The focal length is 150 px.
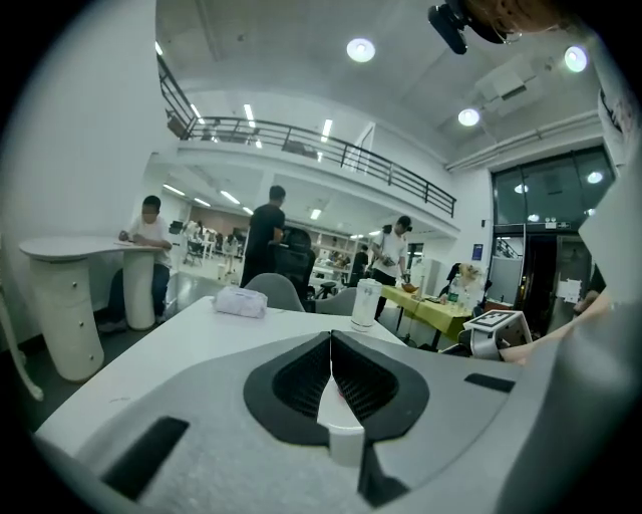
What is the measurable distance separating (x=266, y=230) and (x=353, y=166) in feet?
9.73

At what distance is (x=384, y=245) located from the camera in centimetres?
211.7

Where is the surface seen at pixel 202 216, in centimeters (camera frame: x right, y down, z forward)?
(-495.5, -166.0, 499.3)

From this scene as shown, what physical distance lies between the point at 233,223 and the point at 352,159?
4.83m

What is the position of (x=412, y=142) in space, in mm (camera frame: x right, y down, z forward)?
(2656, -3534, 3585)

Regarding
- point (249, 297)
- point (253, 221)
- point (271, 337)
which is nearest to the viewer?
point (271, 337)

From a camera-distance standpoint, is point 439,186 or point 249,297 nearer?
point 249,297

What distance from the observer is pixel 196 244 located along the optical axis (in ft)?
14.35

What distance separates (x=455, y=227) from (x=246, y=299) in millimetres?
5553

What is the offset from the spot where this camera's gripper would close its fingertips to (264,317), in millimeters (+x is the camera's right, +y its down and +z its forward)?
(-213, 148, 358)

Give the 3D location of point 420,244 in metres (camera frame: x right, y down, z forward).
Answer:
(3.852, -0.535, 5.553)

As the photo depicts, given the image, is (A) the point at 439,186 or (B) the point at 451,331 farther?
(A) the point at 439,186

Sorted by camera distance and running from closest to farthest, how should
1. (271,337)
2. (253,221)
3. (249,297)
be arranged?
(271,337)
(249,297)
(253,221)

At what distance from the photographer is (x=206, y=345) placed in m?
0.26

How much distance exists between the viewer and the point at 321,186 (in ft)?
10.77

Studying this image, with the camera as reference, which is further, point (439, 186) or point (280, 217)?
point (439, 186)

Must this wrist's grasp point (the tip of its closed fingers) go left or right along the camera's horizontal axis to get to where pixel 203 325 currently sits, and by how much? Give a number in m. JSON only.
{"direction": "left", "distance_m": 0.333}

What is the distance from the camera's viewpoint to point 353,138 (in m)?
4.79

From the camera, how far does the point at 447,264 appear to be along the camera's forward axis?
13.561ft

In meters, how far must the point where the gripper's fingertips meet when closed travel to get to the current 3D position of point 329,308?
1.16

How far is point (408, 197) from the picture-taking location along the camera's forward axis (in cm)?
334.2

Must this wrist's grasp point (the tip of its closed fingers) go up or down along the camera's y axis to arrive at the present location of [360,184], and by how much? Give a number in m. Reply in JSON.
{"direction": "up", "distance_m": 1.677}

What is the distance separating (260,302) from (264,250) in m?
1.27

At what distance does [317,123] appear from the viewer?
439.4 centimetres

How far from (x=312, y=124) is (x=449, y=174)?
525.2 centimetres

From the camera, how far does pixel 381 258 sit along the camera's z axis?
6.769 ft

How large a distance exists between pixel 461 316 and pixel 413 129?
540.8cm
